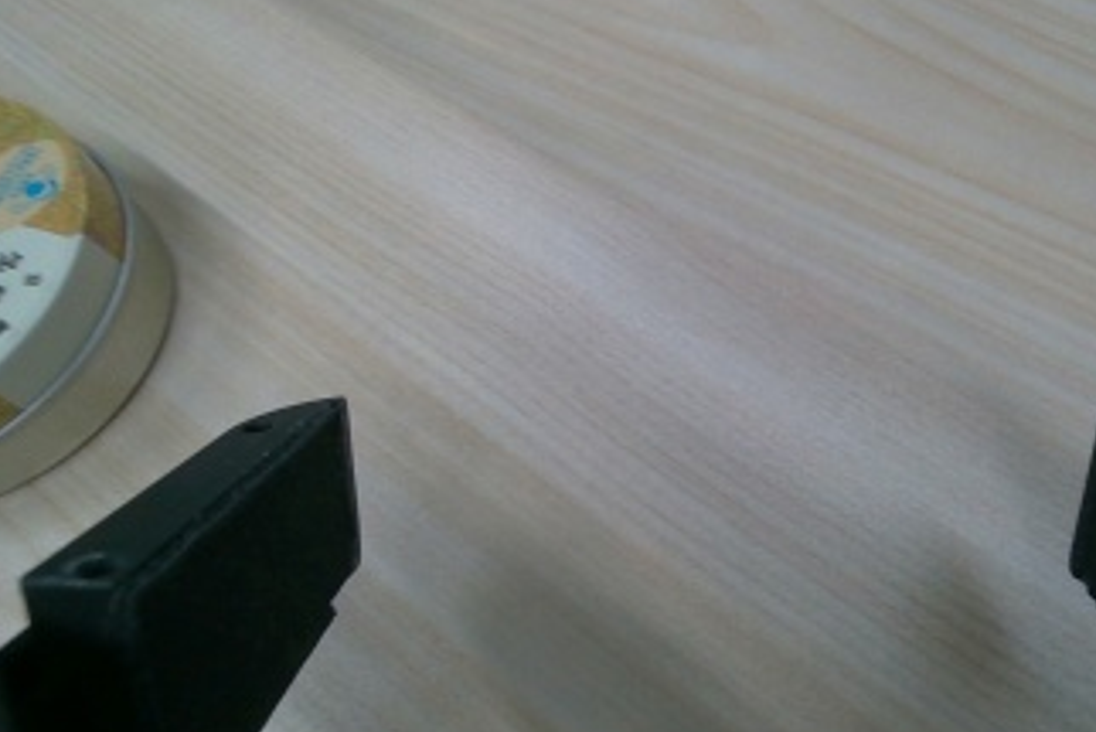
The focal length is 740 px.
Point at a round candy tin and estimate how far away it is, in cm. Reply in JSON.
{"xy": [45, 274], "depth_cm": 11.1}
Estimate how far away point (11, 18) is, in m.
0.170
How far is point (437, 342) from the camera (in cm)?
13.0
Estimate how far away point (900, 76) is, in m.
0.153
